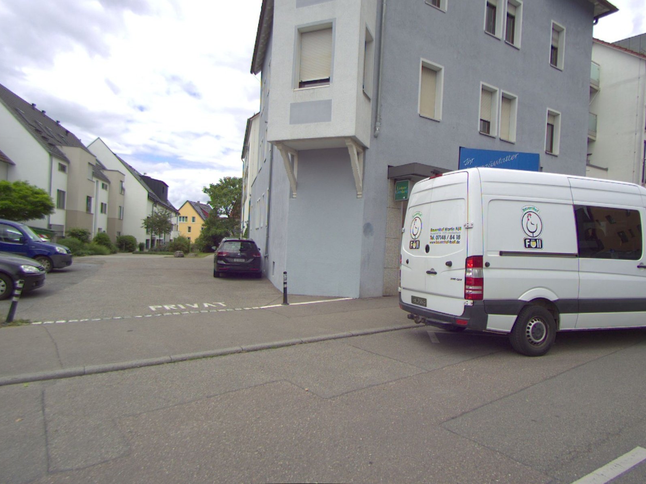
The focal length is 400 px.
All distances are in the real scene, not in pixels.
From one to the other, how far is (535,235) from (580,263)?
0.94 metres

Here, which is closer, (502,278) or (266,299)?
(502,278)

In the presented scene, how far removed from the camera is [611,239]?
6.85 metres

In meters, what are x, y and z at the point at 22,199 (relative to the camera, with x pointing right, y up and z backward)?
(-17.83, 2.40, -22.85)

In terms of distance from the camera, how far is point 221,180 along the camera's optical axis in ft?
182

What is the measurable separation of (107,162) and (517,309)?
5395cm

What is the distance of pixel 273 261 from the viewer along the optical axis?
42.8 ft

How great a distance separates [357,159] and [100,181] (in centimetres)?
3956

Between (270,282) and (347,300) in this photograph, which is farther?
(270,282)

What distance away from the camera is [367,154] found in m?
10.5

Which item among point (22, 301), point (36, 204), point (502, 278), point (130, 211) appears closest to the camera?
point (502, 278)

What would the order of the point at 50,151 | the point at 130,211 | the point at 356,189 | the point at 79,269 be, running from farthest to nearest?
the point at 130,211 → the point at 50,151 → the point at 79,269 → the point at 356,189

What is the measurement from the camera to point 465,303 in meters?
5.48

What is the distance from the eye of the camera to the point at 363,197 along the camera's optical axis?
10.4 m

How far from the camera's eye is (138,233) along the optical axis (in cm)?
5028

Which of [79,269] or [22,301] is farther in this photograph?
[79,269]

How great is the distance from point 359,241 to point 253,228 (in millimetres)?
13161

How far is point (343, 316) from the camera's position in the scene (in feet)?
25.9

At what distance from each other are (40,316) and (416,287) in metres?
6.63

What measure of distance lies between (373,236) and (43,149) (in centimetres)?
2899

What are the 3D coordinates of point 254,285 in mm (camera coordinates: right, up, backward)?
(-2106, -1303, -12170)

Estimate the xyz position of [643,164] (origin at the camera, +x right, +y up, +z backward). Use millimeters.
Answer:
(17289, 4007, -22250)

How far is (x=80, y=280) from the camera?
1162cm
